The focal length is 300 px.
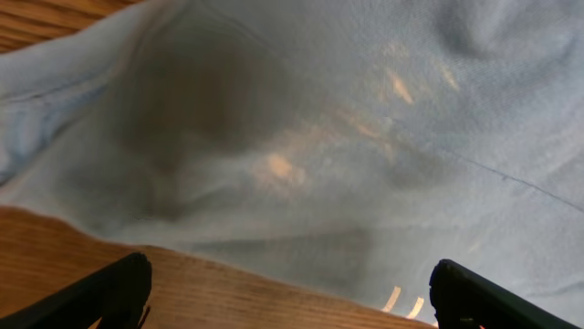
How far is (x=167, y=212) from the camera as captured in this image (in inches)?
5.08

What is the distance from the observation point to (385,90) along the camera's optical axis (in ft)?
0.386

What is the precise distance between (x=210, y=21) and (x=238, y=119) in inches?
1.45

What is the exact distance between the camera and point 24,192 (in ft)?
0.407

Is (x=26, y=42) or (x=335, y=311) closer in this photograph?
(x=26, y=42)

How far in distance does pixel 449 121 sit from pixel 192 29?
0.352 feet

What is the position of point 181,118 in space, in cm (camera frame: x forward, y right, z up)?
(11.8, -4.5, 1.9)

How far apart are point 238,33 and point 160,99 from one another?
40 millimetres

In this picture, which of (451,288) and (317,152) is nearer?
(451,288)

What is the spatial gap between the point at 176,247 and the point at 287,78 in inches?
3.52

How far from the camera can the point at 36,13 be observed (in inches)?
4.16

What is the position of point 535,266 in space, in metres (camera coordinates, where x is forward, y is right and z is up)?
(0.144, 0.119, -0.050)

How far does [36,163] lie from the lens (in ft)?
0.395

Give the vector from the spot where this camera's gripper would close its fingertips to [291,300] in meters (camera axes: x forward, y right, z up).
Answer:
(0.050, 0.000, -0.032)

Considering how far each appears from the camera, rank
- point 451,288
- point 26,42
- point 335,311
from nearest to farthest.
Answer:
1. point 451,288
2. point 26,42
3. point 335,311

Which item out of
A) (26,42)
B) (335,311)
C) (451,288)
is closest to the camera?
(451,288)

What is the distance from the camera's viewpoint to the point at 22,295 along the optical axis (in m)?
0.138

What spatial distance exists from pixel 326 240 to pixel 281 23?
9.3 cm

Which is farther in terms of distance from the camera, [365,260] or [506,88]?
[365,260]

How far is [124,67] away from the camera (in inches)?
4.39

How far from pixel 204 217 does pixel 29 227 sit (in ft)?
0.253

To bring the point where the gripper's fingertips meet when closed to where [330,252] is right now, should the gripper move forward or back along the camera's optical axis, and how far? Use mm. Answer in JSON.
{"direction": "forward", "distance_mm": 43}

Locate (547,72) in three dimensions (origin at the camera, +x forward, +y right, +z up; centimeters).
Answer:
(11.8, 10.2, 3.7)

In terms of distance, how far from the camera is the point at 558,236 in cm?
13.9

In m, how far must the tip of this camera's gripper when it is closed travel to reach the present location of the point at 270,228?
0.039

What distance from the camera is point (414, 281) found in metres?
0.144

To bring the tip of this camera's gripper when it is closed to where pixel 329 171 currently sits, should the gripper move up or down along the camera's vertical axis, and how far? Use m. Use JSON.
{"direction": "up", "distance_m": 0.031}
